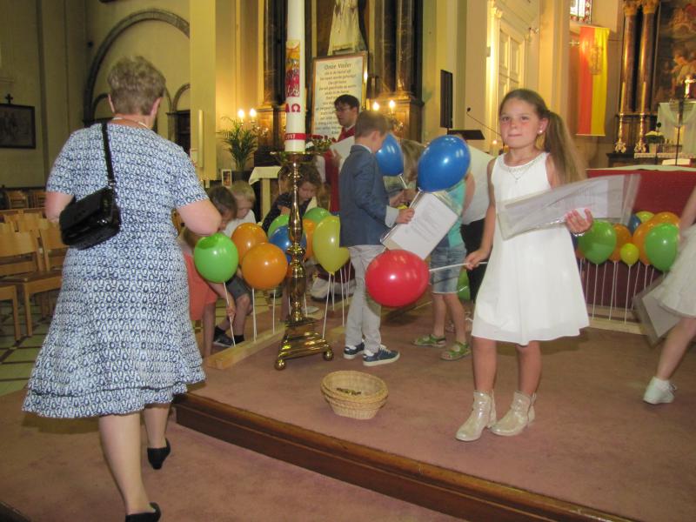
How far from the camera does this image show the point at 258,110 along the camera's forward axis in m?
10.5

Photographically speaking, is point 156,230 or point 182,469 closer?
point 156,230

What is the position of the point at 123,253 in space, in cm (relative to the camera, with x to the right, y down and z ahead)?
(-69, -2, 184)

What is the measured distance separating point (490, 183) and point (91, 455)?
2078 millimetres

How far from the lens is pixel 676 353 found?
275 centimetres

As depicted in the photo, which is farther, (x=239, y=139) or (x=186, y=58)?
(x=186, y=58)

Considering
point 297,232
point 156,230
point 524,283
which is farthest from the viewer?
point 297,232

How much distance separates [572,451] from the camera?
2352mm

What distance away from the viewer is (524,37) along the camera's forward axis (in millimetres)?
12984

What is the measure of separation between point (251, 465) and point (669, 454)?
168 cm

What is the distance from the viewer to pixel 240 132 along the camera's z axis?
10.3 m

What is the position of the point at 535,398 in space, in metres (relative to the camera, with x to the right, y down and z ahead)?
(0.87, 0.64, 2.77)

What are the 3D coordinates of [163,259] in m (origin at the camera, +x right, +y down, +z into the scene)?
(-0.59, 0.00, 1.93)

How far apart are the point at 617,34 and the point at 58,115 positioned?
14.6m

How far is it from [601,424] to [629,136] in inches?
577

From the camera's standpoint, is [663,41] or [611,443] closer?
[611,443]

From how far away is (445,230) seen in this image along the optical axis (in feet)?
9.39

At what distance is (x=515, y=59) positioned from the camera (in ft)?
41.8

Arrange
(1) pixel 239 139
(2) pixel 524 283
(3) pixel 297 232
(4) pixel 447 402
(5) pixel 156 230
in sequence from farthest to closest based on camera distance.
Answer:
(1) pixel 239 139, (3) pixel 297 232, (4) pixel 447 402, (2) pixel 524 283, (5) pixel 156 230

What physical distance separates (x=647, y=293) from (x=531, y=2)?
465 inches

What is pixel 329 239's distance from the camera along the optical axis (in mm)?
3484

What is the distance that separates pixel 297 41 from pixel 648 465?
8.27 feet

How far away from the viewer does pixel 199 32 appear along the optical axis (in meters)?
10.4
